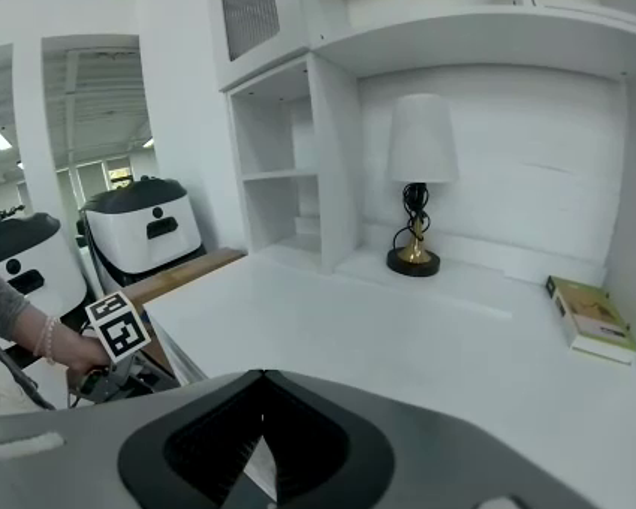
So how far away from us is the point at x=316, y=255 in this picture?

66.9 centimeters

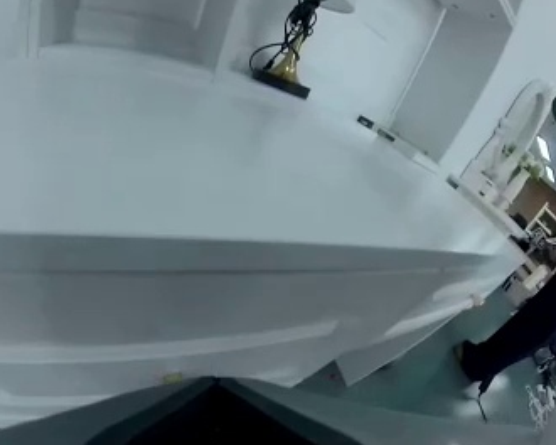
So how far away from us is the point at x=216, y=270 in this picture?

7.7 centimeters

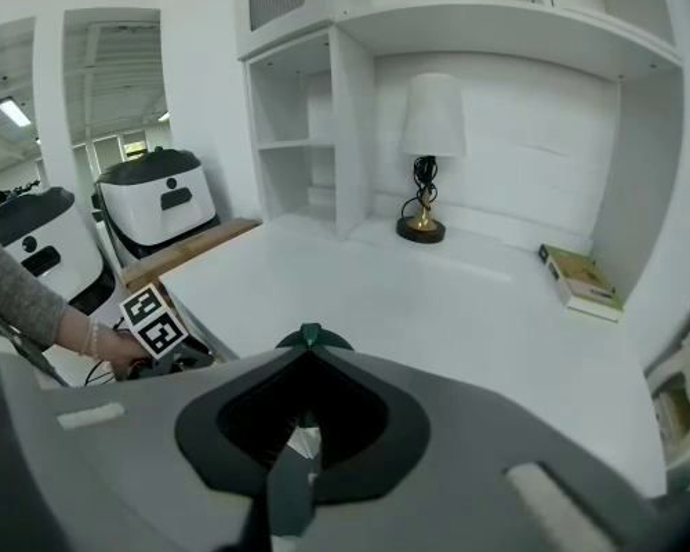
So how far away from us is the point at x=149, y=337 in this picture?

21.5 centimeters

